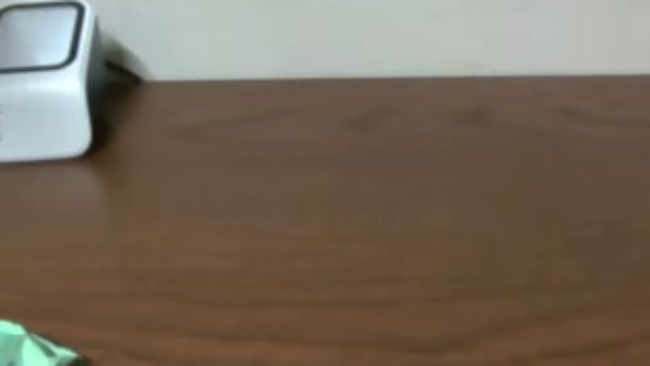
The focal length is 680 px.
Would you say the spot at [421, 337] sits under 80 cm away from the camera?
=> Yep.
Would you say the spot at [156, 62] sits under 100 cm away from the camera?
=> Yep.
Would you say the spot at [91, 131] sits under 40 cm away from the camera?
=> Nope.
Would you say the spot at [364, 9] sits under 100 cm away from the camera?
=> Yep.
